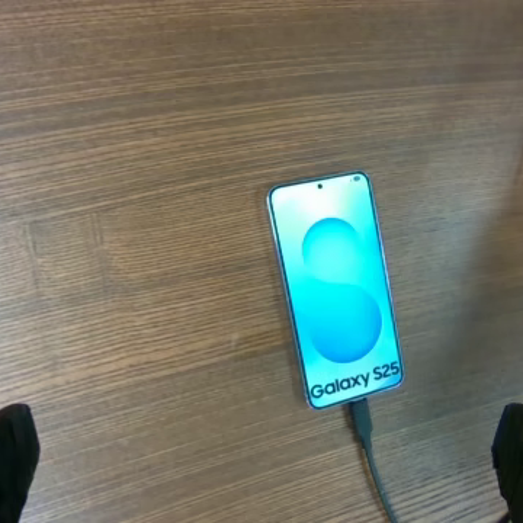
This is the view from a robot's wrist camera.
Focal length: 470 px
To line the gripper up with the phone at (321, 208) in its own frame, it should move 3.3 centimeters to the right and 2.9 centimeters down.
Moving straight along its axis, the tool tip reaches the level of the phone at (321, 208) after 21.4 centimeters.
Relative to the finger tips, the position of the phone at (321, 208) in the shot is higher.
